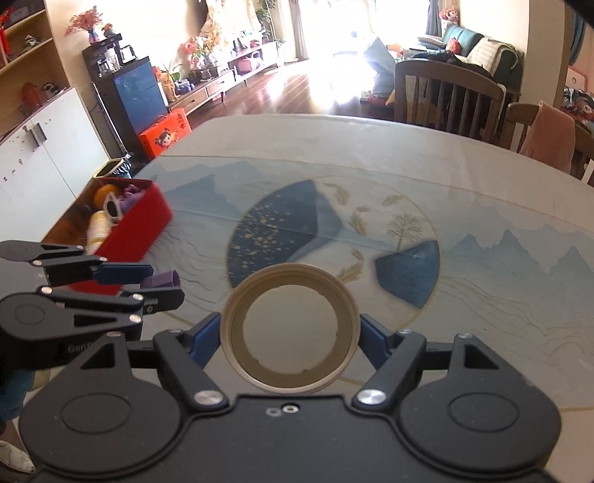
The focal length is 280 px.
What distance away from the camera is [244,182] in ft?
1.304

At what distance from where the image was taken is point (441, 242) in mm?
282

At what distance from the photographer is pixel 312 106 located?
2.460 meters

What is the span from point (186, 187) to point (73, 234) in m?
0.223

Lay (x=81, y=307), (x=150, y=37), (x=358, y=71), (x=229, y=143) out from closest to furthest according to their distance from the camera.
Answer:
1. (x=81, y=307)
2. (x=229, y=143)
3. (x=150, y=37)
4. (x=358, y=71)

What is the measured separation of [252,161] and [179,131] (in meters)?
2.123

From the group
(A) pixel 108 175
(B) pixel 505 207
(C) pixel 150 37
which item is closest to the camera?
(B) pixel 505 207

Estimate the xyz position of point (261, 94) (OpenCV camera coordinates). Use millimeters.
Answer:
(-370, -1898, 2886)

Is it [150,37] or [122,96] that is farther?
[150,37]

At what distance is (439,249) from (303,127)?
35.0cm

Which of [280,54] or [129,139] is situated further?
[280,54]

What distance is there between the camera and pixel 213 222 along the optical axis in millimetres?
352

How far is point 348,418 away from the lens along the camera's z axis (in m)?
0.051

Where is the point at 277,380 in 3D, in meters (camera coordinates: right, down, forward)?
(-0.007, 0.057, 0.117)

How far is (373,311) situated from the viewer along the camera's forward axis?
0.801 feet

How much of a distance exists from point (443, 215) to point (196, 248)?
309 mm

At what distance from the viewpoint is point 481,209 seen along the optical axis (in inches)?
11.97

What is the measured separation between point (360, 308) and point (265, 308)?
0.135 metres

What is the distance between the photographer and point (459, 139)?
1.365ft

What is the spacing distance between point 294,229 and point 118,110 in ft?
7.161

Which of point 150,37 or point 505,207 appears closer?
point 505,207

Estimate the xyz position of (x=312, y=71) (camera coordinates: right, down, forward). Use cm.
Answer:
(28.2, -267.6, 339.0)

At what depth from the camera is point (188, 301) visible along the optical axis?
0.278 meters
